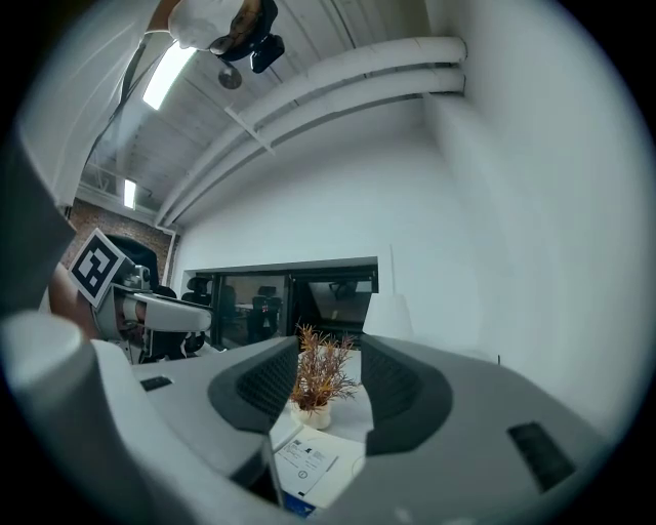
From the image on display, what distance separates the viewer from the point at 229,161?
128.7cm

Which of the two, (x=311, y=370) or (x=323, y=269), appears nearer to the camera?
(x=311, y=370)

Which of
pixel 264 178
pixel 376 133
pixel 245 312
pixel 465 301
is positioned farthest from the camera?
pixel 245 312

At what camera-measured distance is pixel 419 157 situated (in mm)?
961

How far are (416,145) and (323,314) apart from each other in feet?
5.538

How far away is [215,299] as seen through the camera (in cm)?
212.3

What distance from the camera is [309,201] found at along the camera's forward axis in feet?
4.254

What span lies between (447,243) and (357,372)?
0.869m

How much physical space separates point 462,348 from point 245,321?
2249 mm

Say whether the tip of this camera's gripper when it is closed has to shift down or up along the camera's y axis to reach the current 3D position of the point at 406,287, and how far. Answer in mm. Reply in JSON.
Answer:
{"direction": "down", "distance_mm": 118}

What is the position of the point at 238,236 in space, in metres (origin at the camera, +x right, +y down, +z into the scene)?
(-1.072, -0.270, 1.639)

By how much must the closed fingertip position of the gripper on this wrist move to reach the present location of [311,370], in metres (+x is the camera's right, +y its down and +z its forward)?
(-0.032, 0.176, 0.170)

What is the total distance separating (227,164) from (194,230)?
1861 mm

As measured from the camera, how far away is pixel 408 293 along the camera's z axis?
861mm

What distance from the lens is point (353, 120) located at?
1091 millimetres

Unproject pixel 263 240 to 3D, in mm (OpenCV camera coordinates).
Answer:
(-652, -188, 1444)

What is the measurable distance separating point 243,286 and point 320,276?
48.26 inches

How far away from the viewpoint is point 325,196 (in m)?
1.239

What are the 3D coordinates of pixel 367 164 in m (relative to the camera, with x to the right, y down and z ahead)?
(0.308, -0.784, 1.140)

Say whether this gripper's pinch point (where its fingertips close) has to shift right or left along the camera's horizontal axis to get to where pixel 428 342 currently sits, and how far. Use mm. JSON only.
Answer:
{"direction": "right", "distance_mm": 585}

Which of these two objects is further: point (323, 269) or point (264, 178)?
point (264, 178)

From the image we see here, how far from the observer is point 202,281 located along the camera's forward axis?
144.7 centimetres

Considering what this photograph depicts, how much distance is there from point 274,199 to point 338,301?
1.201m

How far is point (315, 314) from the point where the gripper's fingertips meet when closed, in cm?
142.7

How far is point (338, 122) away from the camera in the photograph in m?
1.125

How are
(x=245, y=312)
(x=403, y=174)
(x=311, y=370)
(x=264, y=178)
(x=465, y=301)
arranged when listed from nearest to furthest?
(x=311, y=370)
(x=465, y=301)
(x=403, y=174)
(x=264, y=178)
(x=245, y=312)
